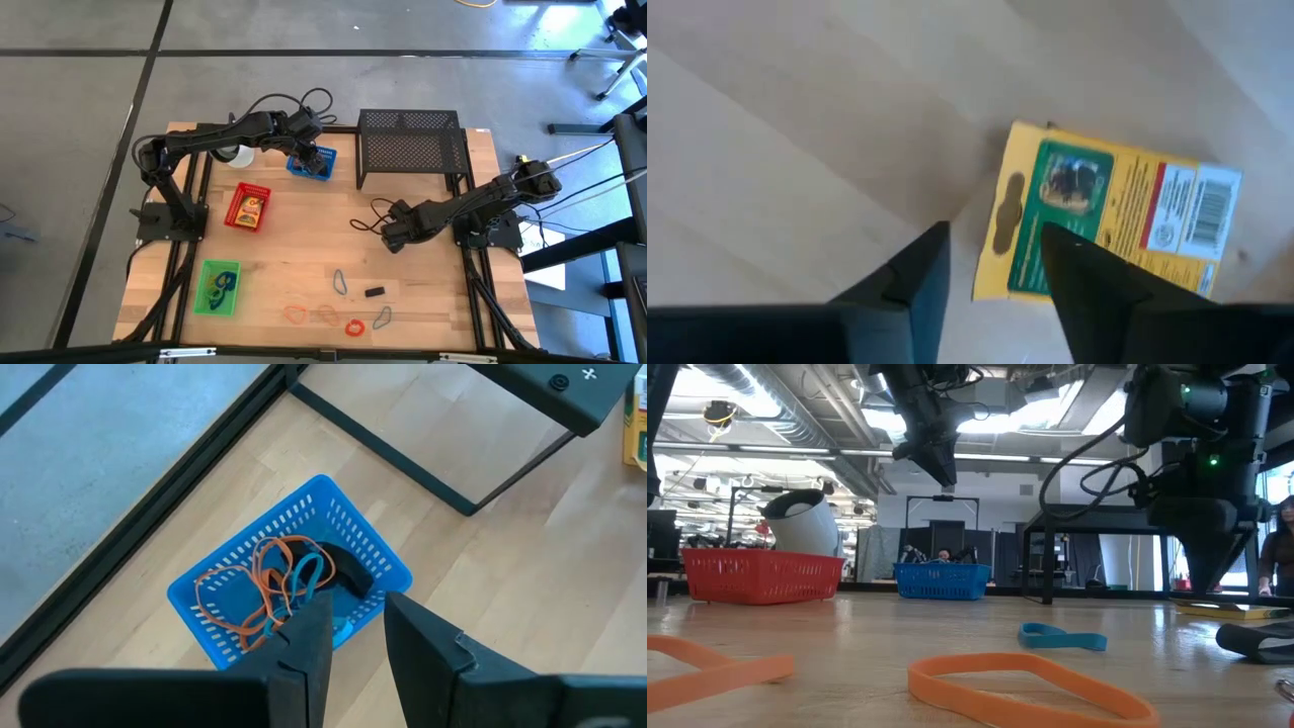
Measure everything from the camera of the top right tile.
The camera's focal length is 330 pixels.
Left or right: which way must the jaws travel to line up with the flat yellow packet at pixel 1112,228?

right

